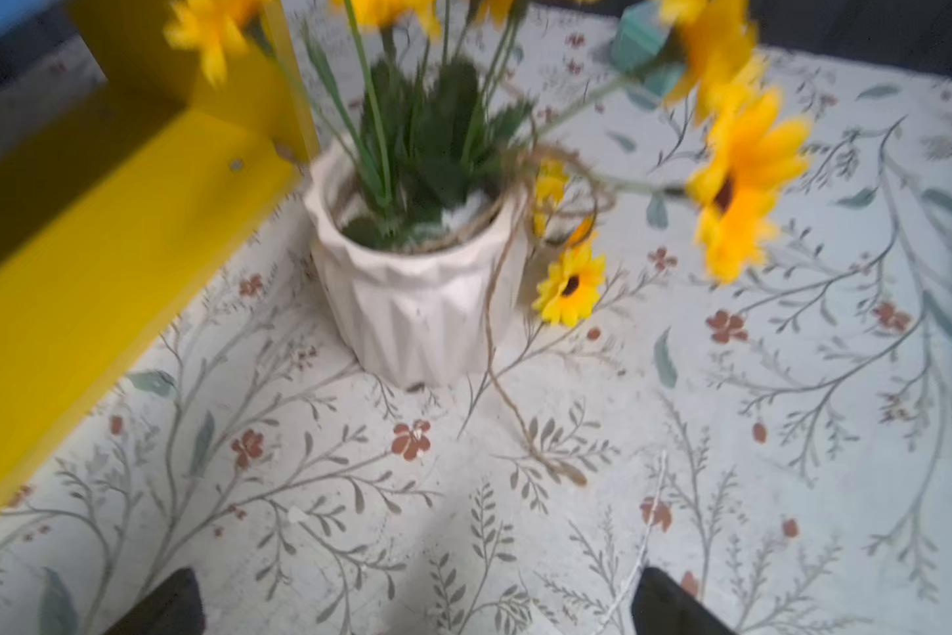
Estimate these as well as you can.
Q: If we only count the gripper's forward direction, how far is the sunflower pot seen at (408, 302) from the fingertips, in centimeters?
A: 8.6 cm or so.
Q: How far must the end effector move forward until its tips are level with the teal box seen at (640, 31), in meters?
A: 0.299 m in the pointing direction.
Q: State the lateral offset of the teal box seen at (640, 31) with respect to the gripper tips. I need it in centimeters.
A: Approximately 15.6 cm right.
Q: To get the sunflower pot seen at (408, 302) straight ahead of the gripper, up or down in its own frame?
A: Move the gripper up.
